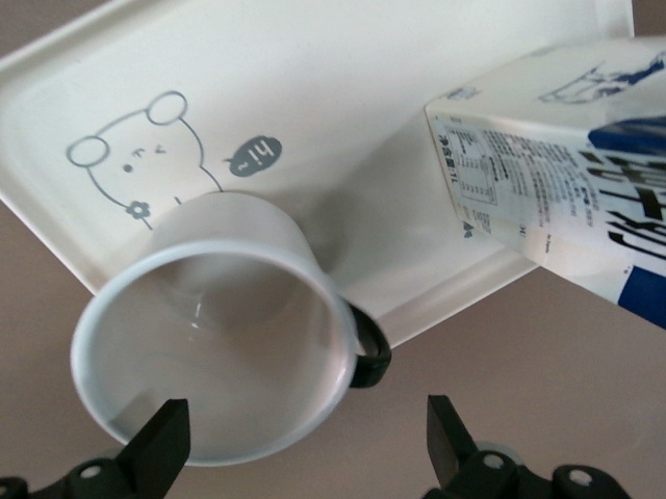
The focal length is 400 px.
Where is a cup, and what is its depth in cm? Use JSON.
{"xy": [213, 333], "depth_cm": 22.4}
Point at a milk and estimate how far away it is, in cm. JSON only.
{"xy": [562, 177], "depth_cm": 14.3}
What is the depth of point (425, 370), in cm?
28.6
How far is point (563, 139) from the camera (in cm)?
12.8
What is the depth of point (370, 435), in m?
0.300
